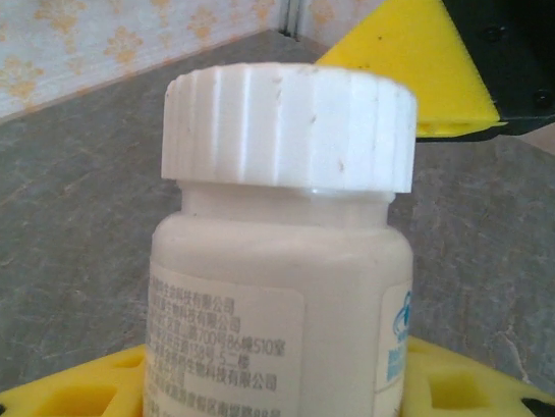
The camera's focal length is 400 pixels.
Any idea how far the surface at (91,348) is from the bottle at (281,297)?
Roughly 27.9 centimetres
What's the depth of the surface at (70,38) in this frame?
Roughly 48.3 centimetres
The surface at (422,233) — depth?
Roughly 39.6 centimetres
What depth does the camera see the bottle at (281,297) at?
Roughly 5.2 centimetres
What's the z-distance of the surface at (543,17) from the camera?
Roughly 12.3 centimetres
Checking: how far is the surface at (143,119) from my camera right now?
Roughly 48.7 centimetres
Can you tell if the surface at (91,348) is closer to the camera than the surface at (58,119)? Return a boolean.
True
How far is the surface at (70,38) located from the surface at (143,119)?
Roughly 13.6 centimetres
